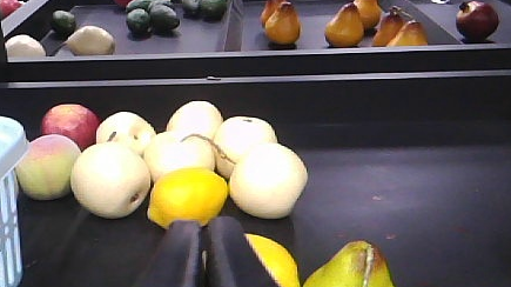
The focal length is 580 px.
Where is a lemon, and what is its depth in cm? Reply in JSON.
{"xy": [190, 193], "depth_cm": 59.6}
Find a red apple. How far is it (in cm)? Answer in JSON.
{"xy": [477, 20], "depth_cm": 116.4}
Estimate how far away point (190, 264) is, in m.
0.10
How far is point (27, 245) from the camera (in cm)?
61.1
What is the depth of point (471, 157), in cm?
75.1
